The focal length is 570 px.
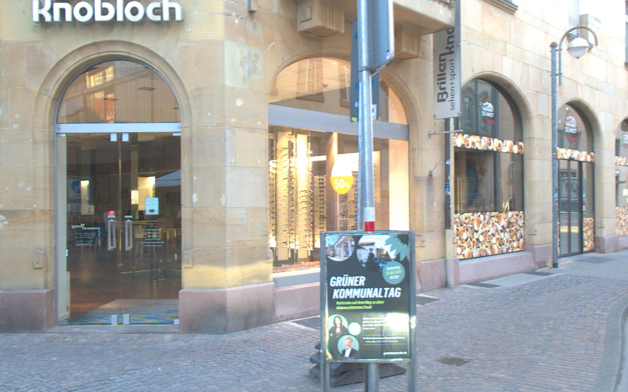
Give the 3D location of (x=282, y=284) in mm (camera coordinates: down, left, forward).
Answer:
(1070, 404, 7257)

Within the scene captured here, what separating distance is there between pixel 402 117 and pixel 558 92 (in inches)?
211

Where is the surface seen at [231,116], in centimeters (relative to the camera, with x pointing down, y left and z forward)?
(-87, 93, 650)

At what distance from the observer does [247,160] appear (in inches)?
264

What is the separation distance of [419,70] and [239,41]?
356 cm

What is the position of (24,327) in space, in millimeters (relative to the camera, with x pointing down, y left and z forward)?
(1400, 3220, 6380)

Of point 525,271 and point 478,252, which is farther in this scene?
point 525,271

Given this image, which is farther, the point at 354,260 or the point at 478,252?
the point at 478,252

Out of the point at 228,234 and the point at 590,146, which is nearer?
the point at 228,234

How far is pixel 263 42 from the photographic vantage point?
6.85 m

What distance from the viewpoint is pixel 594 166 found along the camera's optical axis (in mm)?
15000

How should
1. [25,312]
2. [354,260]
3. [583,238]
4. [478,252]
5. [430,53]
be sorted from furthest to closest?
[583,238] → [478,252] → [430,53] → [25,312] → [354,260]

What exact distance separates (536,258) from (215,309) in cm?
804

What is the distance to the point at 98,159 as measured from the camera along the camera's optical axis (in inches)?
925

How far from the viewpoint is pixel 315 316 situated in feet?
24.2

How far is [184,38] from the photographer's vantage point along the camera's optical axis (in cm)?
648

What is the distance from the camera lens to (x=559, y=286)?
31.8 feet

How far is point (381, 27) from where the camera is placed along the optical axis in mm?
4180

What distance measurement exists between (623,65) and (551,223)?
6.48 meters

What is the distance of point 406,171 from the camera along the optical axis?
9416 mm

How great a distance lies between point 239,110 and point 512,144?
282 inches

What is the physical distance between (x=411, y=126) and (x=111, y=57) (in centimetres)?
473

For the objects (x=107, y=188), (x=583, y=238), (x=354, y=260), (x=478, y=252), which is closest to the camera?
(x=354, y=260)
